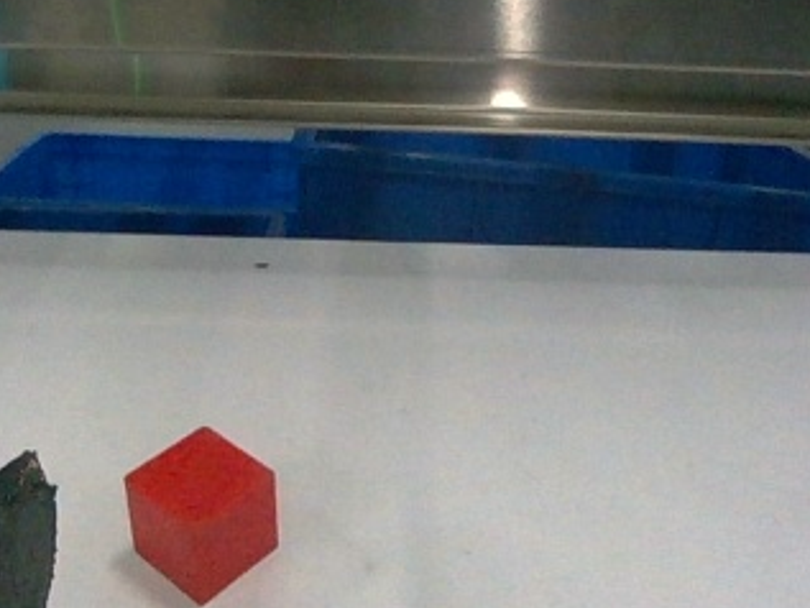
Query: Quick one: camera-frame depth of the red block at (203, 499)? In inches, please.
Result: 12.5 in
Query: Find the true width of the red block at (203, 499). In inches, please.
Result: 1.9 in
